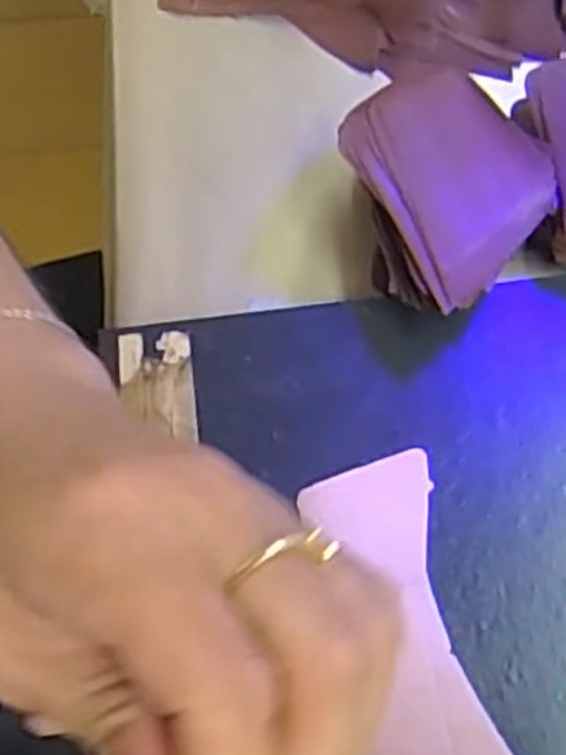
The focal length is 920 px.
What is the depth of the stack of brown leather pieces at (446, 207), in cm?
38.6
